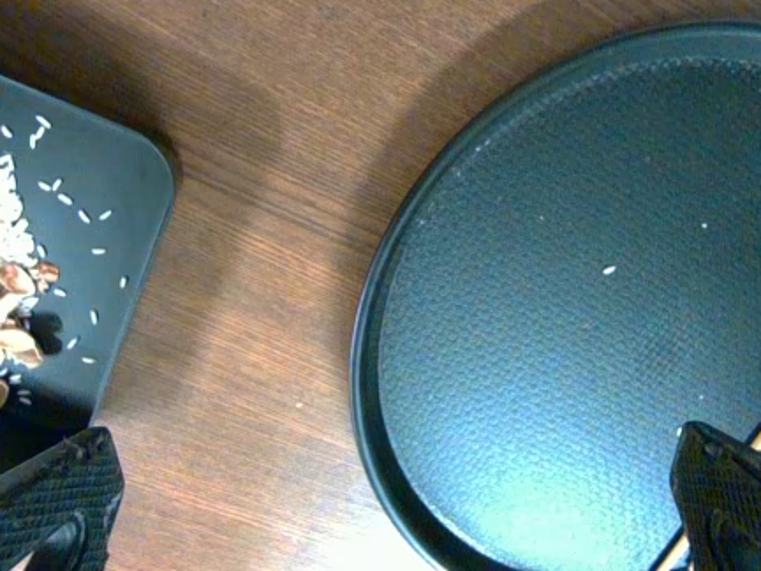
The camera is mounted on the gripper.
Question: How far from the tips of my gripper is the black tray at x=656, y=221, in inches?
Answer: 10.5 in

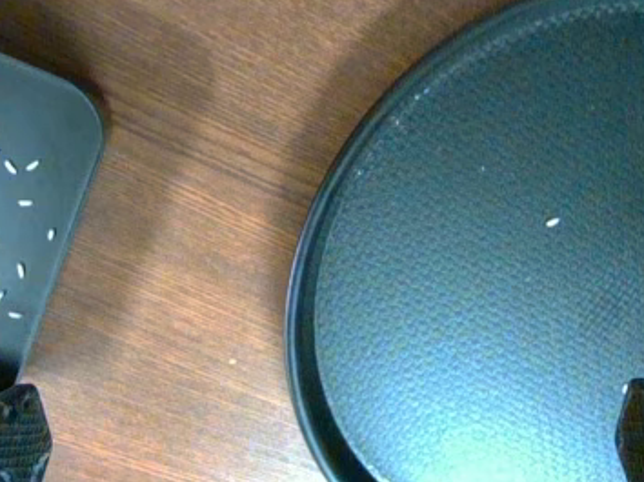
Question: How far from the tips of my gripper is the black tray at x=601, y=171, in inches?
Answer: 10.5 in

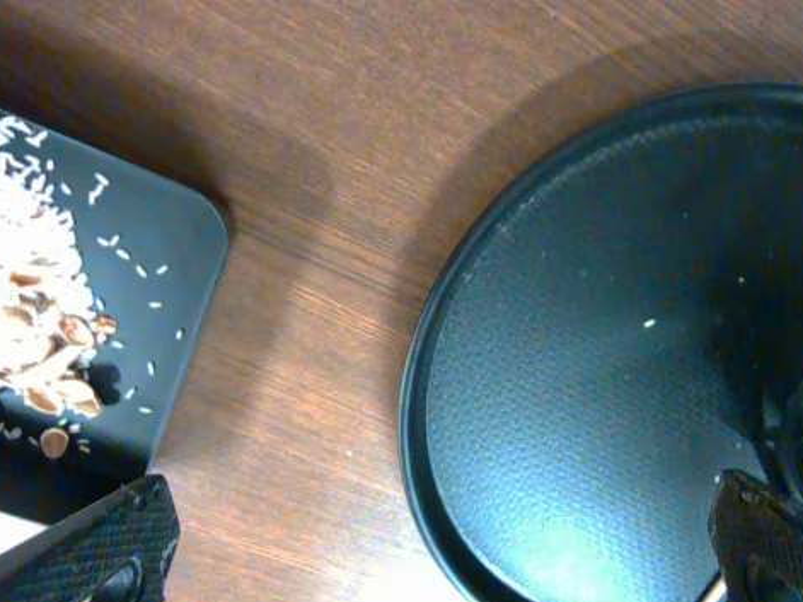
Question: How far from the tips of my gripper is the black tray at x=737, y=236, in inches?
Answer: 11.1 in

